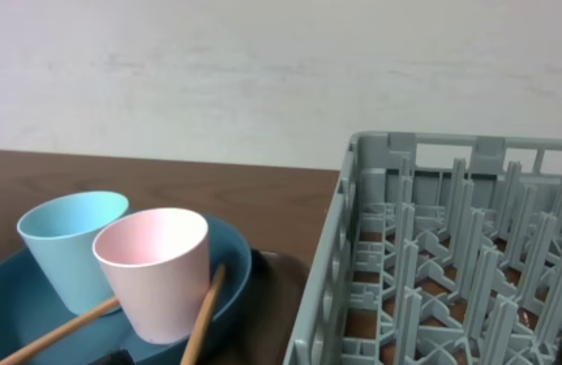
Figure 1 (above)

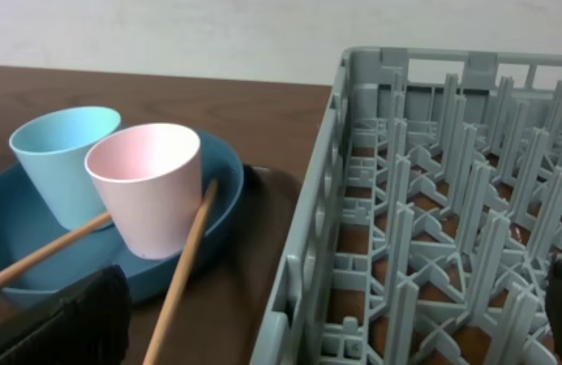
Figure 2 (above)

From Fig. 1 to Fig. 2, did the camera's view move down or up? down
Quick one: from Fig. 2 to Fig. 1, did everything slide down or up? down
